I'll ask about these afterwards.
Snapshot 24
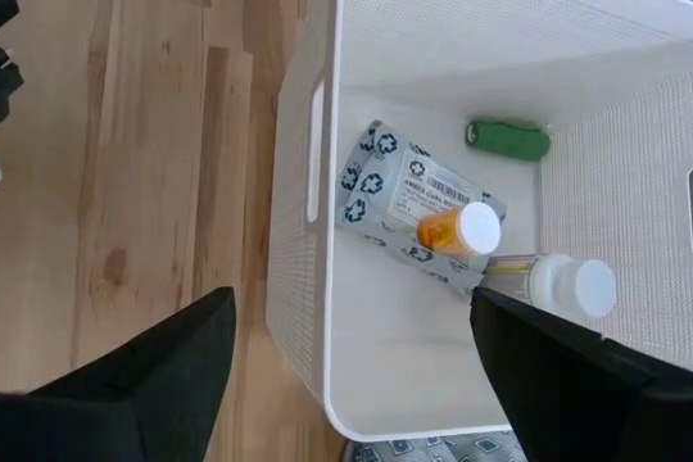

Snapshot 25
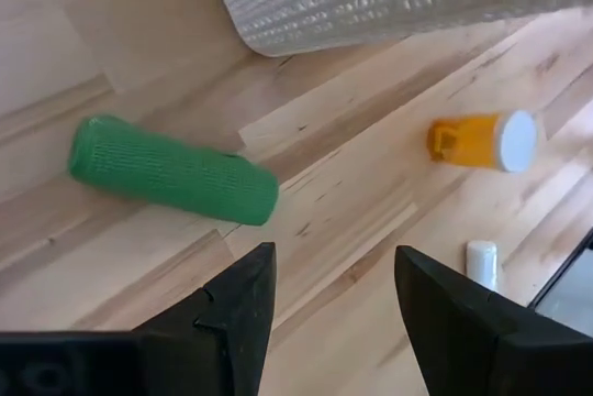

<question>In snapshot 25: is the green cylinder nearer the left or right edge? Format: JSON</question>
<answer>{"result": "left"}</answer>
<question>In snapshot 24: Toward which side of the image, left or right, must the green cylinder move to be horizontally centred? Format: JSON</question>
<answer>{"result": "left"}</answer>
